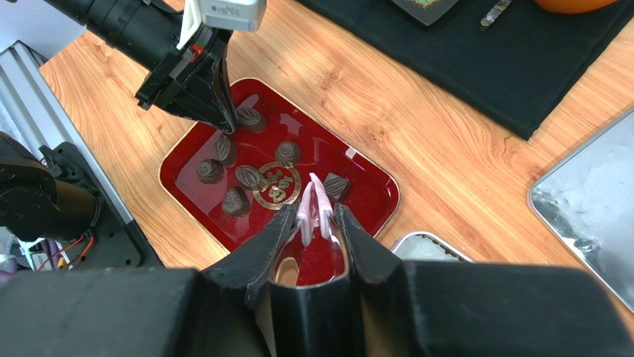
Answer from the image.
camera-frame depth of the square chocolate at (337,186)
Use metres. approx. 0.342 m
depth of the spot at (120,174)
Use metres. approx. 0.392 m
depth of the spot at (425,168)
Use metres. approx. 0.339 m
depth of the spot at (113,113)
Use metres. approx. 0.418 m
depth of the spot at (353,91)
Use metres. approx. 0.376 m
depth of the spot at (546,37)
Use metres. approx. 0.348 m
